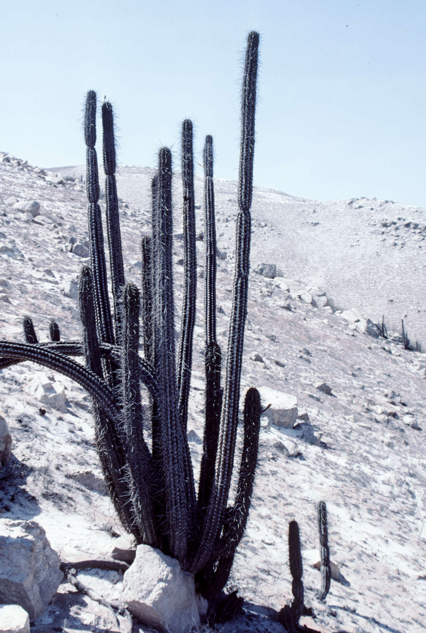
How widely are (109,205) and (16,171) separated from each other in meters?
20.4

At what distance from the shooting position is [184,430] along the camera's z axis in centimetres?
434

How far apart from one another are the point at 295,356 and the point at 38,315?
25.4ft

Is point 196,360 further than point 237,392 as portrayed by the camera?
Yes

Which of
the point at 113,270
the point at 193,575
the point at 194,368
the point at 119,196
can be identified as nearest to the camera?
the point at 193,575

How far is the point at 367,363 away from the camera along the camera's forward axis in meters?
16.5

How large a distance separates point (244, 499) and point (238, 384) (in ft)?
3.49

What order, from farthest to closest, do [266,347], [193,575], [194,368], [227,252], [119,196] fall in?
1. [119,196]
2. [227,252]
3. [266,347]
4. [194,368]
5. [193,575]

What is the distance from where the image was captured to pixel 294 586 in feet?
15.7

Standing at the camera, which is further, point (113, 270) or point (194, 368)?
point (194, 368)

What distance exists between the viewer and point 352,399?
41.8 ft

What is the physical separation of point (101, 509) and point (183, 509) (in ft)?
5.12

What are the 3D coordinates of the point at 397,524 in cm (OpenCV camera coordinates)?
(305, 344, 771)

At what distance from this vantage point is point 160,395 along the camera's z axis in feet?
13.3

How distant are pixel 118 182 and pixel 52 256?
3153 centimetres

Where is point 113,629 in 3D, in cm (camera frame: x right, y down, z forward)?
(-75, 235, 350)

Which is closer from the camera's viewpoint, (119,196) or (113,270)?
(113,270)

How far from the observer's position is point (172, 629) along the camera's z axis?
3.68 metres

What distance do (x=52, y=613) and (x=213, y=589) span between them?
152 centimetres

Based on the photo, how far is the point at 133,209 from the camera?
89.7 feet

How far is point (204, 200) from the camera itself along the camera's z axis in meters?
6.08

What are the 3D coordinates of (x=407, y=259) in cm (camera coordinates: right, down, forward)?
(1243, -363, 2989)

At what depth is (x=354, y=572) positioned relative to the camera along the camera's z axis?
243 inches
